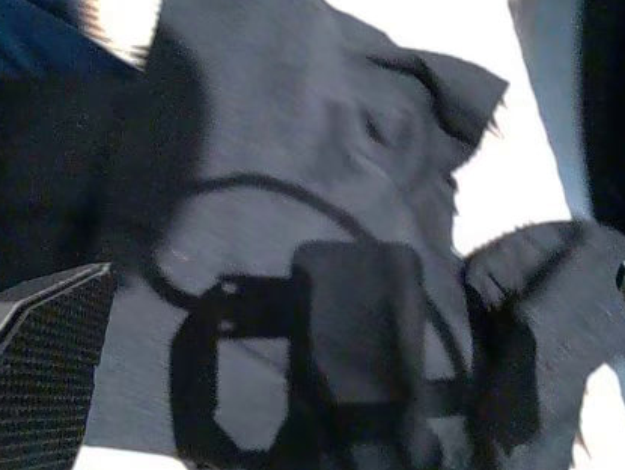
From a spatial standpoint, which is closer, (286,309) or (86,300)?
(86,300)

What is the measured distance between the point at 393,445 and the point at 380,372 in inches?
1.04

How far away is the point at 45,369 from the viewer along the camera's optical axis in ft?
0.276

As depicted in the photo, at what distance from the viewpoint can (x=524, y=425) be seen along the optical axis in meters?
0.208

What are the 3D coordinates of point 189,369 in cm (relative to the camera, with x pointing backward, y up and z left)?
(-22.1, -5.0, 4.6)

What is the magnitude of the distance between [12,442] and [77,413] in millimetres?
19

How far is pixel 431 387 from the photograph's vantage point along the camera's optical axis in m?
0.220

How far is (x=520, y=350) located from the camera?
21.2 centimetres

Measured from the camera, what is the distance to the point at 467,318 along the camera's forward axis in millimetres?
234

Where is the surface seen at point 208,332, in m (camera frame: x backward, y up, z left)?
(-0.221, -0.036, 0.039)

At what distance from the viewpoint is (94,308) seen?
0.327 feet

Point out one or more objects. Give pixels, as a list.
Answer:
- black garment [333, 213]

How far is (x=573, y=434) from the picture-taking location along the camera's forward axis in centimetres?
21.3

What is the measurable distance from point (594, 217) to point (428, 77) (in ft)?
0.307

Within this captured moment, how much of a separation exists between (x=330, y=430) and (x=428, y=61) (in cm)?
15.1

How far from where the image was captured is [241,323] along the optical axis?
0.724 ft
